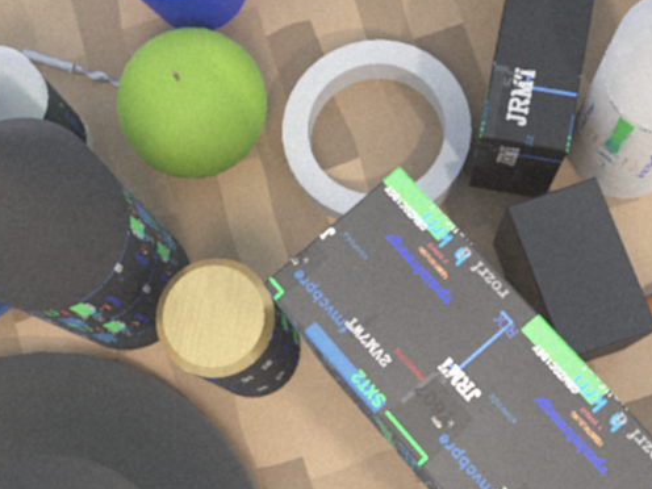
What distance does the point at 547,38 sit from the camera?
21.00 inches

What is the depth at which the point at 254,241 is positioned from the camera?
618 millimetres

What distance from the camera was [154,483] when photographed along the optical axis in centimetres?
58.7

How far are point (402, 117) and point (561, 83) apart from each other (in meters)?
0.121

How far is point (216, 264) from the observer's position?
1.573 ft

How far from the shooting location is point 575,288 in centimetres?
51.5

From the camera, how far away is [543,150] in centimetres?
52.7

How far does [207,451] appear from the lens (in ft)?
1.890

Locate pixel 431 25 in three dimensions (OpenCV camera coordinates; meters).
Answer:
(0.062, -0.128, 0.638)

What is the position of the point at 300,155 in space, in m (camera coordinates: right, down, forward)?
(-0.014, -0.049, 0.602)

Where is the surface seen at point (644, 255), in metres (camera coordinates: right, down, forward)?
(0.173, 0.006, 0.601)

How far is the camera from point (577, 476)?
0.319 m

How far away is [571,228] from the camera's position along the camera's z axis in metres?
0.521
